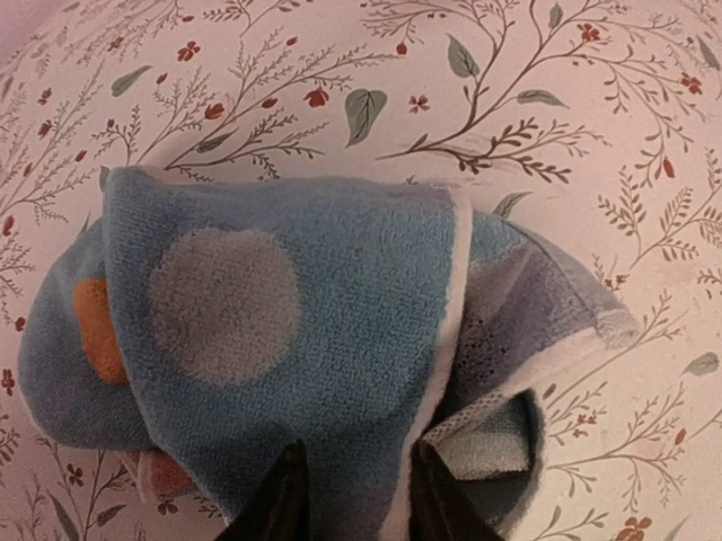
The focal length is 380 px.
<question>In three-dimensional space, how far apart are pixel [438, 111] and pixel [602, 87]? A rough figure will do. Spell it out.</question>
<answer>Ninety-six millimetres</answer>
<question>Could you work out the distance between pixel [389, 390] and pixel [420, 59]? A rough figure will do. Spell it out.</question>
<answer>One hundred sixty millimetres</answer>
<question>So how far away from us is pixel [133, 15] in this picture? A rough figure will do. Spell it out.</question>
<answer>Two hundred eighteen millimetres</answer>
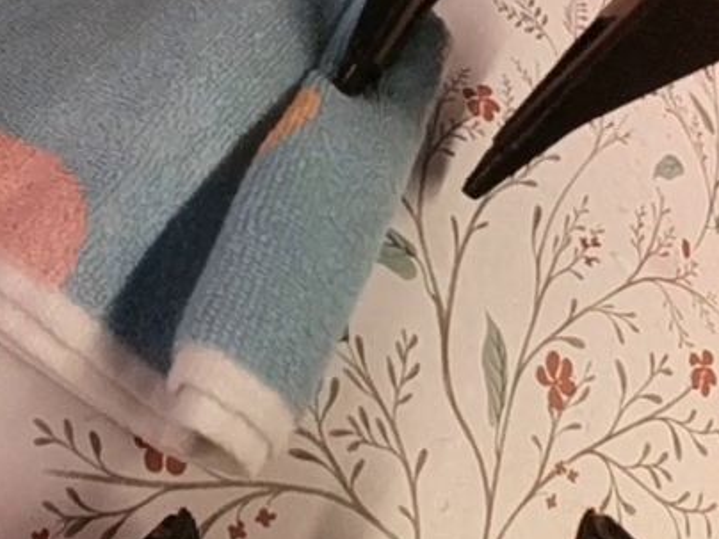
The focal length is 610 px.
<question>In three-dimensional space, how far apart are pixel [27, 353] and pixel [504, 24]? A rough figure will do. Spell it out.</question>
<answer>One hundred eighty-six millimetres</answer>
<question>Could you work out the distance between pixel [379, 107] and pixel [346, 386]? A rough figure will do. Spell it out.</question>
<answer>Sixty-four millimetres</answer>
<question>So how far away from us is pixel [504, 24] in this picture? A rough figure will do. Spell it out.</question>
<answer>Two hundred three millimetres</answer>
